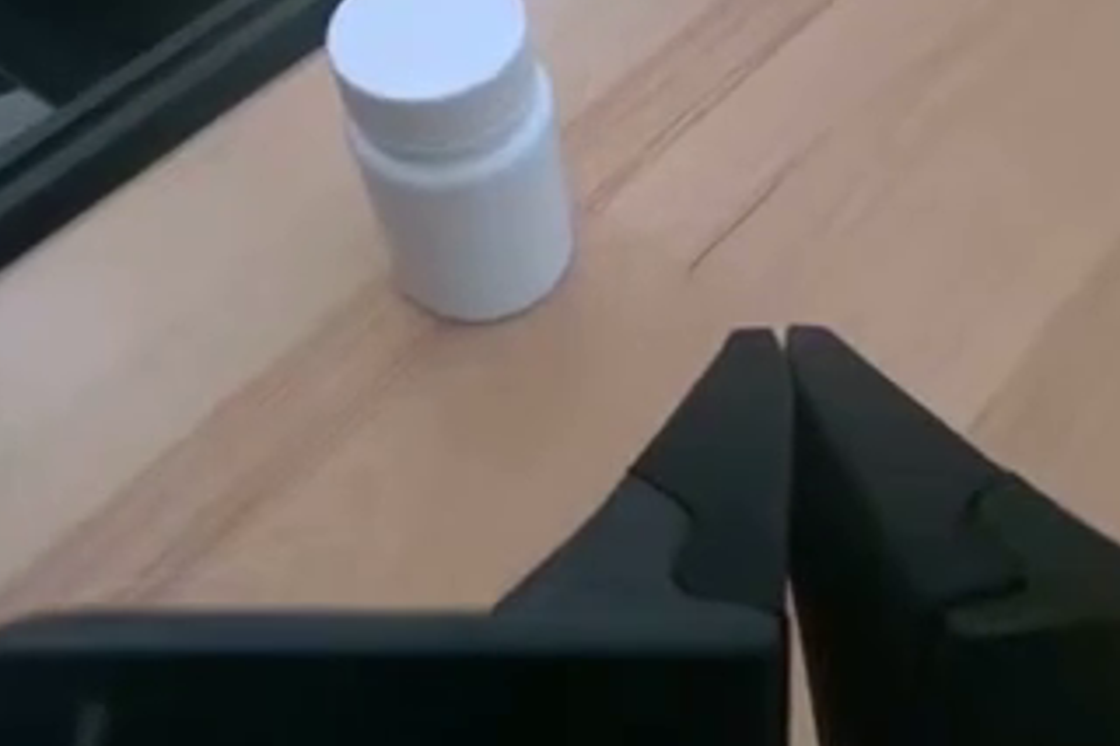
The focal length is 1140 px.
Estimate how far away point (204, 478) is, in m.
0.220
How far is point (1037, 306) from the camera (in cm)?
24.1
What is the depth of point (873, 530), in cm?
7.2
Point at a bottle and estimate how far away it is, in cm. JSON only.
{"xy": [442, 78], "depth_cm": 18.9}
